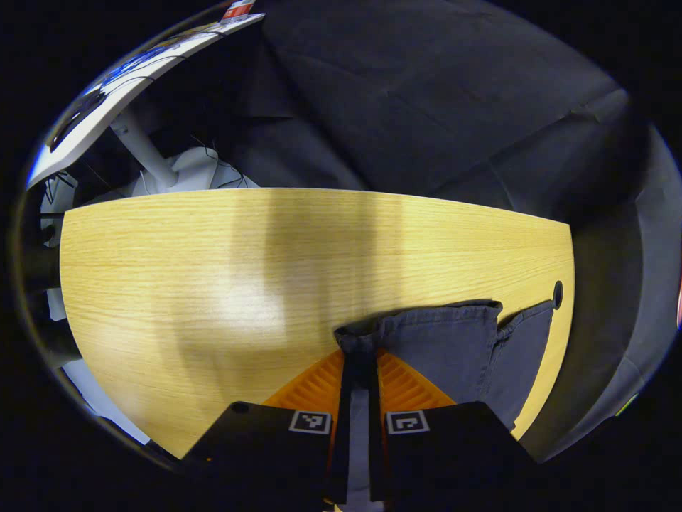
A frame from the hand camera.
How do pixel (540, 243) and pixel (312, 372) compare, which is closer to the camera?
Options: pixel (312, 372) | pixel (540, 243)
pixel (312, 372)

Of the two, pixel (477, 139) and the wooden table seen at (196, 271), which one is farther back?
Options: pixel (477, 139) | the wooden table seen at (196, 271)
pixel (477, 139)

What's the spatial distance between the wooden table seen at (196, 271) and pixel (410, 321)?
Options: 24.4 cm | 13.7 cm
13.7 cm

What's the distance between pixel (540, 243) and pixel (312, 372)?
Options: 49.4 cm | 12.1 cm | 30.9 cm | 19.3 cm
30.9 cm

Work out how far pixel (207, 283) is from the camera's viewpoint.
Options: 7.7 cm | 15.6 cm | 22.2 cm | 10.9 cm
10.9 cm

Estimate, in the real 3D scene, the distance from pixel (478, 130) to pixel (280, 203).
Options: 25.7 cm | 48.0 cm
48.0 cm

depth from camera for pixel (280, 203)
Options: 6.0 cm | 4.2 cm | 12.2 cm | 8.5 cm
12.2 cm

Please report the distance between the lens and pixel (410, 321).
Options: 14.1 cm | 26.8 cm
14.1 cm

